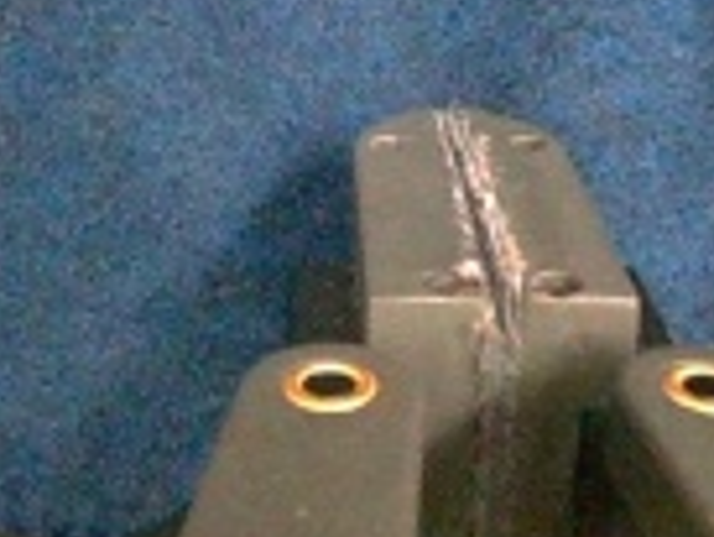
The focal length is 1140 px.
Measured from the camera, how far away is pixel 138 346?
0.379ft

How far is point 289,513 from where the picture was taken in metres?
0.063

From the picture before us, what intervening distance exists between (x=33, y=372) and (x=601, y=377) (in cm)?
5.9

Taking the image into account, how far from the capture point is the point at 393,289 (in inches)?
3.13

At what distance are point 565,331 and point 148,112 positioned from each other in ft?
0.163

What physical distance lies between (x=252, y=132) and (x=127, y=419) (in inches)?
1.25

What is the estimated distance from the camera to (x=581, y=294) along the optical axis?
0.079m

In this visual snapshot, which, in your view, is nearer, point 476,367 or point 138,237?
point 476,367

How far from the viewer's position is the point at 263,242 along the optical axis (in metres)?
0.115

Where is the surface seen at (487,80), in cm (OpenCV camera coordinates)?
(1.3, -1.9, 11.5)

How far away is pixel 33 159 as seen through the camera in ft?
0.353

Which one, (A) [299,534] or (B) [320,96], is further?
(B) [320,96]

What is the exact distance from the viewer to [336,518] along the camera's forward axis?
6.3 cm

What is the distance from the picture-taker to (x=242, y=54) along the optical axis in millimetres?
109

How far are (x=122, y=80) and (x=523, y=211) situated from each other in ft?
0.139

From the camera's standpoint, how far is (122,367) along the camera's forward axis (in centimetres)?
11.6

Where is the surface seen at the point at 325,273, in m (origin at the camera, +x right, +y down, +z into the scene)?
(-0.003, 0.000, 0.093)

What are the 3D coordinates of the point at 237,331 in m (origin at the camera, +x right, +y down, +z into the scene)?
(-0.012, 0.006, 0.117)

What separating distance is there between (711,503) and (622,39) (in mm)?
64
